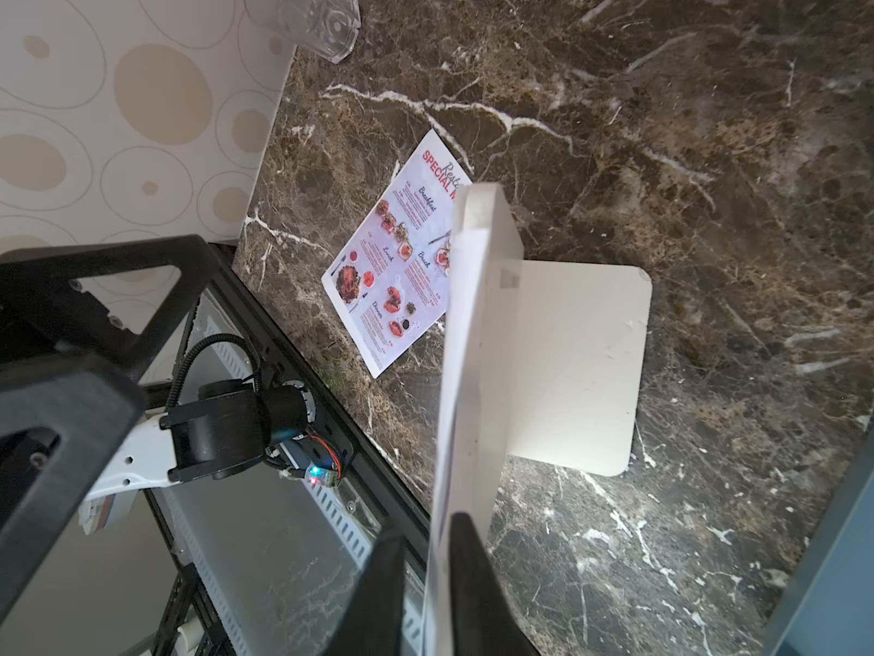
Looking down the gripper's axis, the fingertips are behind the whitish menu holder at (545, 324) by twenty centimetres.
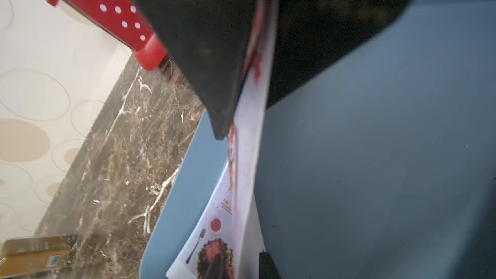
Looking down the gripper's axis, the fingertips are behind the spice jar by fourteen centimetres.
